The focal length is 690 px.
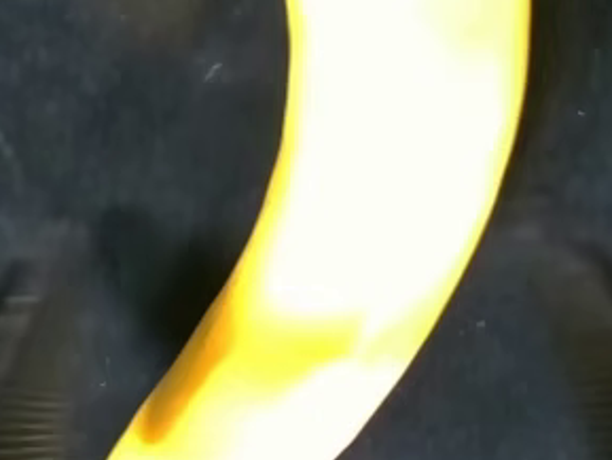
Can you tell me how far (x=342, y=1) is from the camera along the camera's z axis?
9.8 centimetres

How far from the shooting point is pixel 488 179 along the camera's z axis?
11.0 centimetres

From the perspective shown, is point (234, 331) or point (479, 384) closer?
point (234, 331)

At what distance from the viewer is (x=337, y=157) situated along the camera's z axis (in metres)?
0.105

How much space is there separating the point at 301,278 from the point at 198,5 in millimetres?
49

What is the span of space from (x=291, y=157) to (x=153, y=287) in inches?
1.73

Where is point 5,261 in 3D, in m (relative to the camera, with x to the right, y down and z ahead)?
(-0.059, 0.006, 0.129)

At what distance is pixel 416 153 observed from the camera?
0.105 meters

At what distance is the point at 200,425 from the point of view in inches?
4.75

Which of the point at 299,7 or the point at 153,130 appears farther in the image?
the point at 153,130

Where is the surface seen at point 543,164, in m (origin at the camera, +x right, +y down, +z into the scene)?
(0.043, -0.012, 0.131)

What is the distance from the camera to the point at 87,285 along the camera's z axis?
0.132 metres

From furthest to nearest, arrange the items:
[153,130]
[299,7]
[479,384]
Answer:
1. [479,384]
2. [153,130]
3. [299,7]

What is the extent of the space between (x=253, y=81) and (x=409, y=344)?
53 mm

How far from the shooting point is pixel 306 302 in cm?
11.3

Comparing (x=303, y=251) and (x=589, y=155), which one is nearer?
(x=303, y=251)

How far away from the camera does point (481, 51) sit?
0.331 ft

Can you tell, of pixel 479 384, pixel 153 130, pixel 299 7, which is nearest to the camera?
pixel 299 7

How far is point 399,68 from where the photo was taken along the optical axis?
0.101 m

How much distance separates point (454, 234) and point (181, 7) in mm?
59

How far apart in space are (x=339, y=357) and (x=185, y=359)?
3.0cm

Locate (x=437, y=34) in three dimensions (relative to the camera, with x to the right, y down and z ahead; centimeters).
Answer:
(1.8, -2.7, 10.0)

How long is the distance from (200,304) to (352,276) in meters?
0.039
